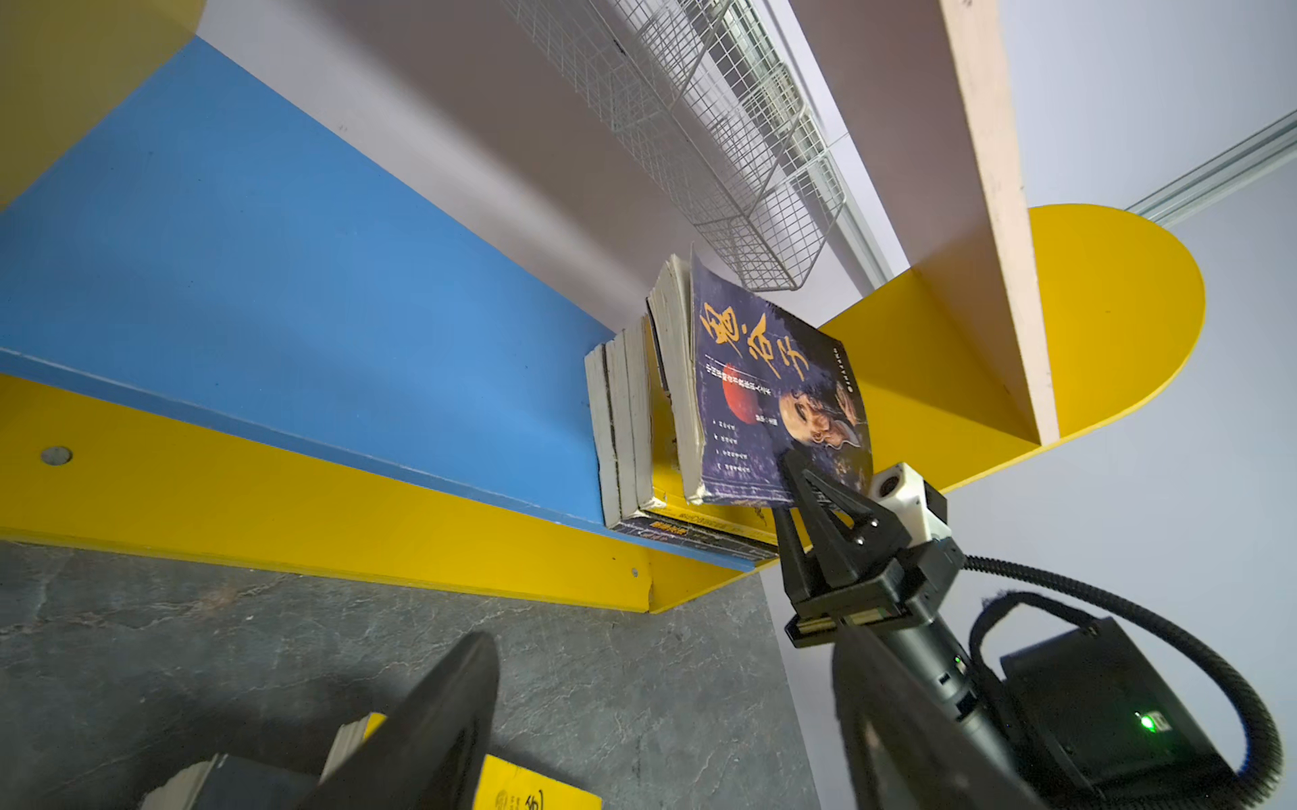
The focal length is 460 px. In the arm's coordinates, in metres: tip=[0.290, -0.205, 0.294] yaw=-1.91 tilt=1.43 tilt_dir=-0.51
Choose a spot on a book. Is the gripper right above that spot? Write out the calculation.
Book: at (763, 389)
Spot straight below the gripper: (334, 790)
Gap right in the image ≈ 0.115 m
Gap up in the image ≈ 0.195 m
Image right, in the arm's axes = (cos(yaw), sin(yaw)) = (cos(-1.91), sin(-1.91)) = (-0.333, -0.943)
Image up, in the arm's axes = (-sin(yaw), cos(yaw)) = (0.943, -0.333)
Move = gap right · image right + gap up · image up = 0.115 · (-0.333, -0.943) + 0.195 · (0.943, -0.333) = (0.146, -0.173) m
Target = tip + move = (0.290, -0.205) + (0.146, -0.173) = (0.436, -0.378) m
Length of the move = √(0.146² + (-0.173)²) = 0.226 m
Lined up (within 0.02 m)? 0.226 ≥ 0.02, so no
